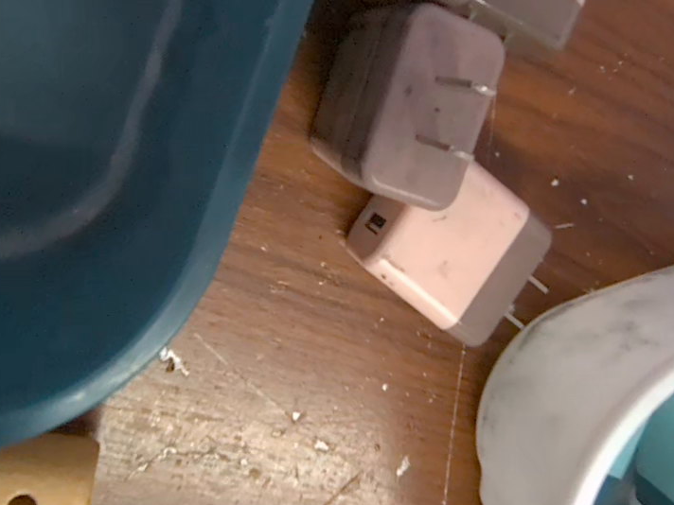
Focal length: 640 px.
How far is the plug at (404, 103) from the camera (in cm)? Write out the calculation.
True size ≈ 4.1 cm
Edges: (372, 191), (440, 8)
Apparent size = √((440 - 372)² + (191 - 8)²) = 195 px
Distance from the camera = focal length × true size / apparent size = 640 × 4.1 / 195 = 13.5 cm
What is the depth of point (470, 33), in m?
0.143
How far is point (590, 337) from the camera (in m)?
0.191
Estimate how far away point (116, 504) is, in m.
0.188
